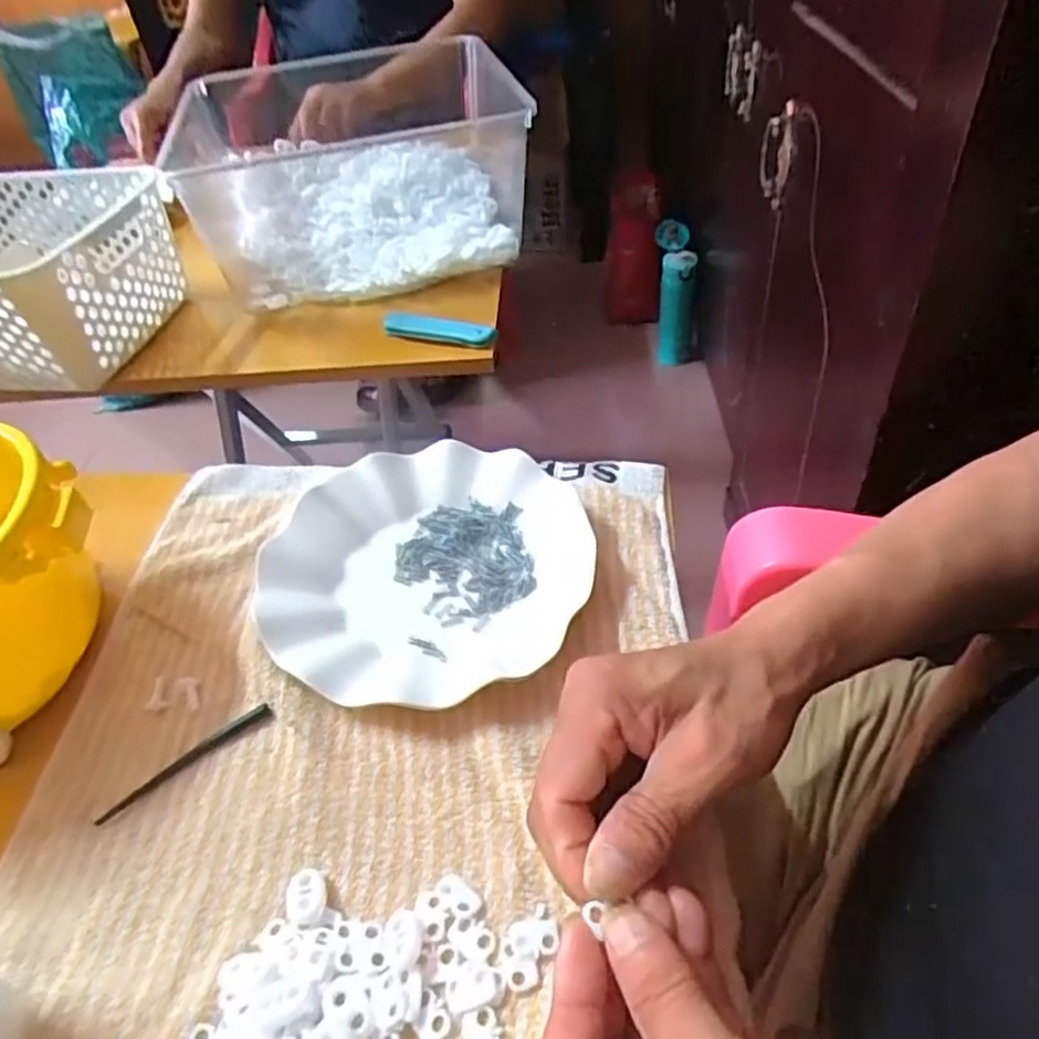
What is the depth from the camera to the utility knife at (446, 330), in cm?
60.4
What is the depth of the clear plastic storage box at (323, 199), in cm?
72.7
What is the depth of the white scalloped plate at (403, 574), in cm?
40.8
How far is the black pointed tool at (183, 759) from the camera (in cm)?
34.7
